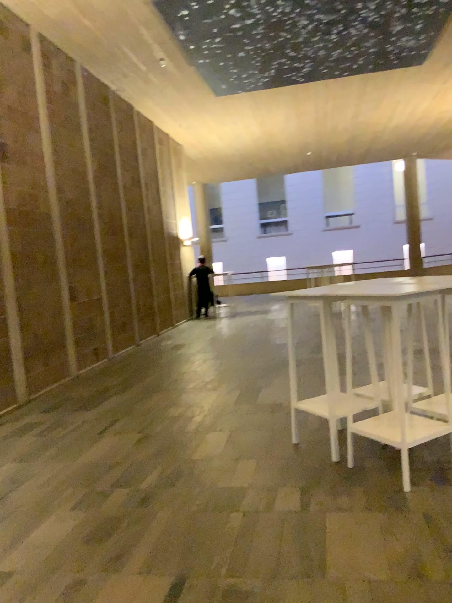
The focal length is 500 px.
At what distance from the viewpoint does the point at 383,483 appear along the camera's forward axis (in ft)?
10.1

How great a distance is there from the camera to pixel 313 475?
10.8 feet

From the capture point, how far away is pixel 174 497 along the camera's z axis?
10.3 feet

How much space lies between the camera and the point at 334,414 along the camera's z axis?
3502 mm

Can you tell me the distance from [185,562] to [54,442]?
2337 mm

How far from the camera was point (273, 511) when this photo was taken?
2859 mm

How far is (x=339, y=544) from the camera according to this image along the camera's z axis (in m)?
2.46

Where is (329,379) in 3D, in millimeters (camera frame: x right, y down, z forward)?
(806, 650, 3855)

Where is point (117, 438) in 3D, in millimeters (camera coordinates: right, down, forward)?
(-933, 1245, 4352)

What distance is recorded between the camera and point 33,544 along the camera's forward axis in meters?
2.74

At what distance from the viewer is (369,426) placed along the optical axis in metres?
3.31

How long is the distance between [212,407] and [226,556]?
252cm

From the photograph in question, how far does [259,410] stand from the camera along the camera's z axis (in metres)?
4.76

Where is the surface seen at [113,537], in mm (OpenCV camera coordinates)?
(-611, 1321, 2730)

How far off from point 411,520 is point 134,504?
5.29 feet
